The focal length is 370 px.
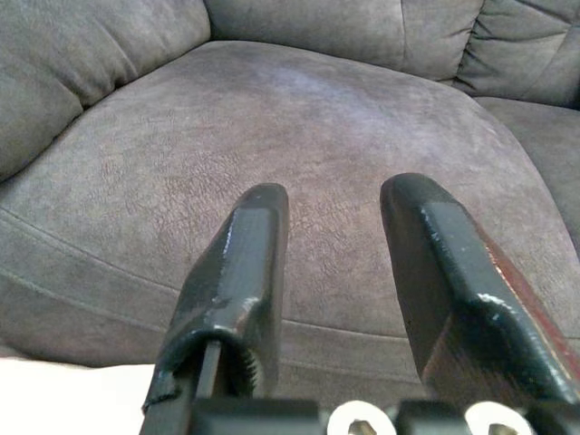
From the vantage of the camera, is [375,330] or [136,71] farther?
[136,71]

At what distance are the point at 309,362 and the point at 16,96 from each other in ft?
0.970

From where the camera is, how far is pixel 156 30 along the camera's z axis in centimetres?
45.8

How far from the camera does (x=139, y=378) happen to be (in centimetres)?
27.9

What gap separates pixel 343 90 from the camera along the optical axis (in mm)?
436

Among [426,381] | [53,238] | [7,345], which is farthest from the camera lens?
[7,345]

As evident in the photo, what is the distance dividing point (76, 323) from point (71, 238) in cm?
7.4

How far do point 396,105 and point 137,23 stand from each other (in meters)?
0.317

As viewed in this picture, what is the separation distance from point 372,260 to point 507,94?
554 millimetres

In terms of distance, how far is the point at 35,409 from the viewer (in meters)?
0.274

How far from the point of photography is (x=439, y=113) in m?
0.440

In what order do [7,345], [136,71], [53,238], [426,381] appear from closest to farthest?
[426,381], [53,238], [7,345], [136,71]

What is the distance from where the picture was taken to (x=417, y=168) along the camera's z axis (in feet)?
1.101

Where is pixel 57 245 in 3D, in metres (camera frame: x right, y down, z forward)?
(-0.169, 0.027, 0.265)

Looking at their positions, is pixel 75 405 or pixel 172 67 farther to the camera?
pixel 172 67

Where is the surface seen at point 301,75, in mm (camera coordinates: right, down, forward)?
(16, -166, 456)

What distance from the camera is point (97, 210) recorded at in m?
0.272

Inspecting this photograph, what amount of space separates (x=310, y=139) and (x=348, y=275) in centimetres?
13.4

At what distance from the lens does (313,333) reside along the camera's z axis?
273 millimetres

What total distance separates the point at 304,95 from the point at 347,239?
19.5 cm

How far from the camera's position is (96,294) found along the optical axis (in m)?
0.272

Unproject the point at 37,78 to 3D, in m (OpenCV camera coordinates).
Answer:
(-0.195, -0.100, 0.284)

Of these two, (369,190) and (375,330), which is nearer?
(375,330)
